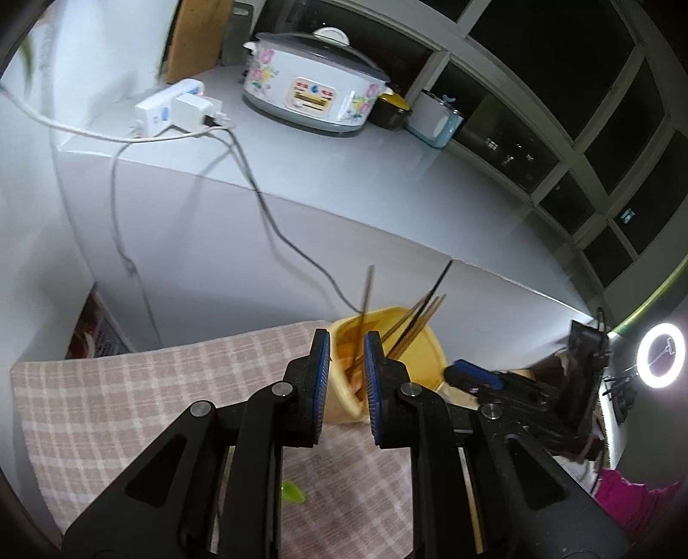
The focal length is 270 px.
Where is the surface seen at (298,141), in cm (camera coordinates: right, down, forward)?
(-6.9, -20.8, 37.2)

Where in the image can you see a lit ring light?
(660, 361)

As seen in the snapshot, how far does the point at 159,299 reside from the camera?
418 mm

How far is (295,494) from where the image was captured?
0.785ft

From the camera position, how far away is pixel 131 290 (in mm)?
394

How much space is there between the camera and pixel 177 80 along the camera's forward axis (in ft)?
1.237

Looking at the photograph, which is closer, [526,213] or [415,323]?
[415,323]

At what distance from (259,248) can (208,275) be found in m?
0.111

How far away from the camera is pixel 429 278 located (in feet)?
1.277

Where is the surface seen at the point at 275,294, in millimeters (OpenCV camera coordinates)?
(-107, 29, 416)

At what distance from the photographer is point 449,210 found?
44.8 centimetres

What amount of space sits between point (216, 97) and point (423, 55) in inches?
29.38

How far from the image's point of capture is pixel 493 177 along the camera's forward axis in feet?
3.034

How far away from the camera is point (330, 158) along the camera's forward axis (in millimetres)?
377

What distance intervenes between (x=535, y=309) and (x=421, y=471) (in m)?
0.625

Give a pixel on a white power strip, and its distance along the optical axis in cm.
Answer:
(171, 109), 24.0 cm

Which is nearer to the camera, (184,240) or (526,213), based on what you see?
(184,240)

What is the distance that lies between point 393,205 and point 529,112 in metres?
1.004

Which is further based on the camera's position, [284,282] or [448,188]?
[448,188]
